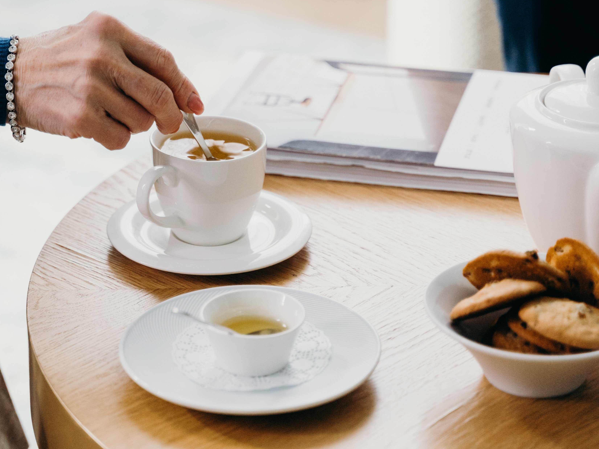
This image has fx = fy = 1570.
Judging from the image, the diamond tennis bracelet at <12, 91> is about 8 cm long.
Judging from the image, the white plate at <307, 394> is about 17 cm long.
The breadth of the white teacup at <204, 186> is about 10 cm.
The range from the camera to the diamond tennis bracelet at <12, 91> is 119 cm.
